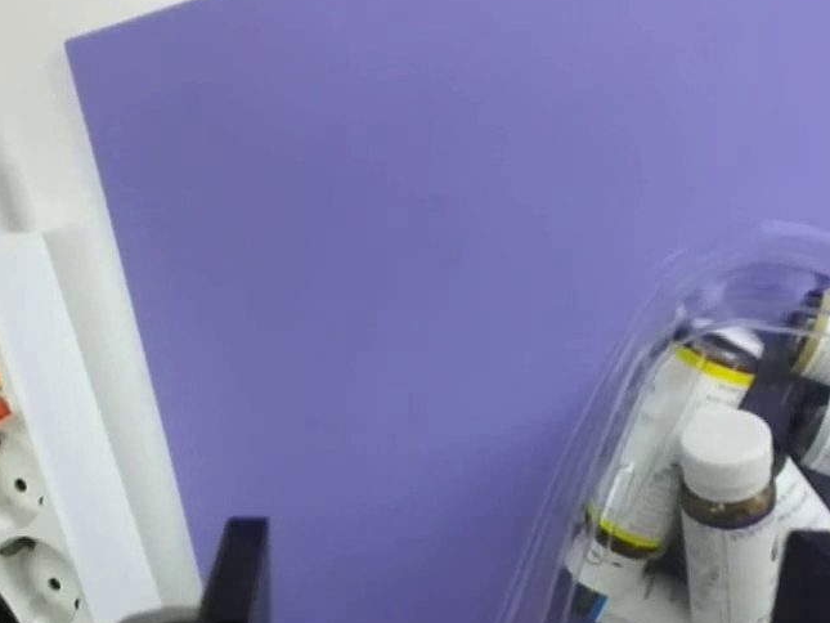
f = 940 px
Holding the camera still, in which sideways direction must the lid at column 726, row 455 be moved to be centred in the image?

Left

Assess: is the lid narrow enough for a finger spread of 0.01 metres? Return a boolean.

False

